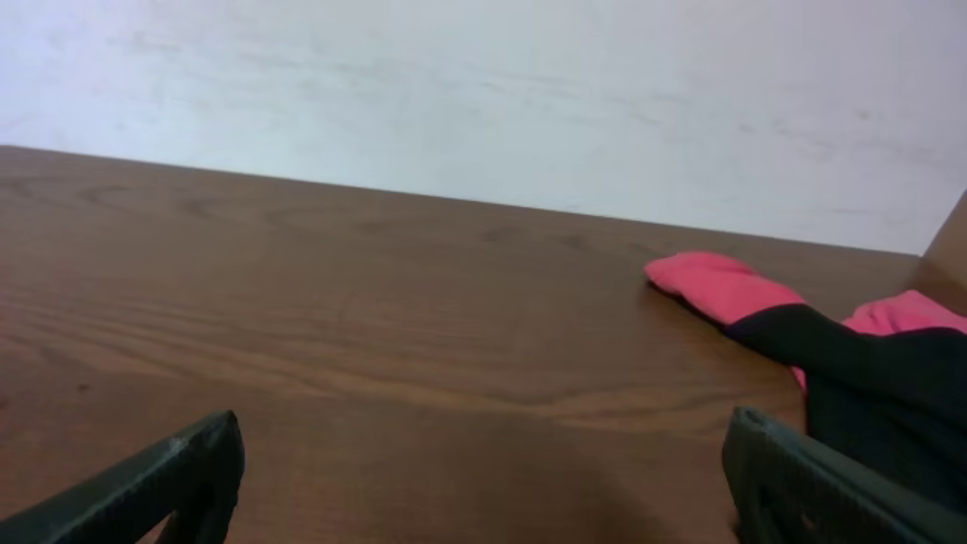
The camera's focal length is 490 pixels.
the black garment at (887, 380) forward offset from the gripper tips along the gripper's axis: 8 in
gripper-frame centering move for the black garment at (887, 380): 11 in to the right; 6 in down
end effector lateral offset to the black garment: 11 in to the right
